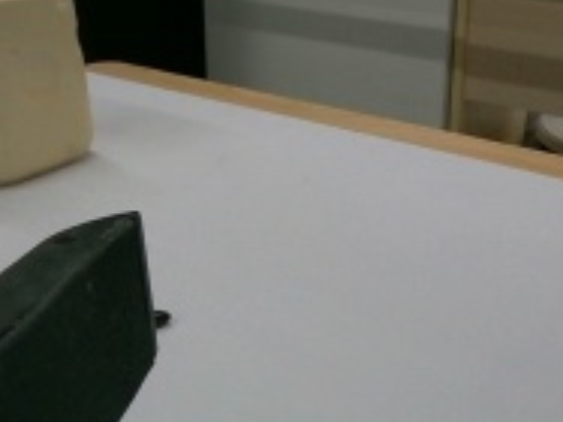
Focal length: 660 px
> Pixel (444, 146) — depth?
52.0 centimeters
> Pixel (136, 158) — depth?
46.5 centimeters
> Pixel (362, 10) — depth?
158.8 centimeters
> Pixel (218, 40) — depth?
190.1 centimeters
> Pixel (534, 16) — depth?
137.5 centimeters
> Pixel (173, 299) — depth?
30.6 centimeters
